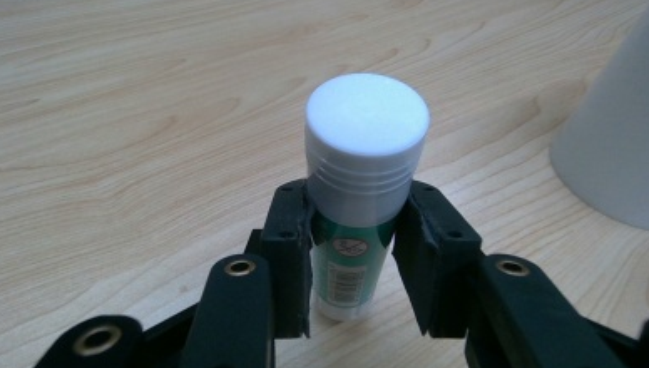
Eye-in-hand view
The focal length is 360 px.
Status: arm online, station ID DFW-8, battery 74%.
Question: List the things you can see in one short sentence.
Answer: A small tube with a white cap, a black two-jaw gripper, a pale wooden surface and part of a smooth grey object.

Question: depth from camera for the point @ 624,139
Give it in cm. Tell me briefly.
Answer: Measured from the camera, the point @ 624,139 is 17.3 centimeters away.

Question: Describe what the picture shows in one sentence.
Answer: A black gripper has its two jaws on either side of an upright tube with a white cap and a green label, standing on a light wood-grain surface.

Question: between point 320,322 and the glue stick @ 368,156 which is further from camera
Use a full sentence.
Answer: In this photo, of point 320,322 and the glue stick @ 368,156, the more distant one is point 320,322.

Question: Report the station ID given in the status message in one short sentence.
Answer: The station ID is DFW-8.

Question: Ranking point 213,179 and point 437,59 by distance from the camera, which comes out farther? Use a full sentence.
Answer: Between point 213,179 and point 437,59, the more distant from the lens is point 437,59.

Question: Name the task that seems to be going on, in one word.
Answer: Grasping

